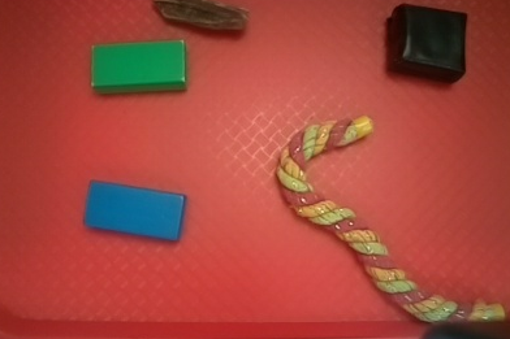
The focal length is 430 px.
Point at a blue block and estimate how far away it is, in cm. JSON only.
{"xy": [137, 211], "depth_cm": 25.7}
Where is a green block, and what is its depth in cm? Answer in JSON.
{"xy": [139, 66], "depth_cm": 26.0}
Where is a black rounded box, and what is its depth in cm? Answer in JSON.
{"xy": [428, 39], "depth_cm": 25.3}
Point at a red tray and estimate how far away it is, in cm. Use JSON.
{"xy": [246, 299], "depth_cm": 26.1}
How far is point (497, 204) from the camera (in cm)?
26.4
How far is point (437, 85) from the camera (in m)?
0.27
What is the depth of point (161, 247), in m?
0.26
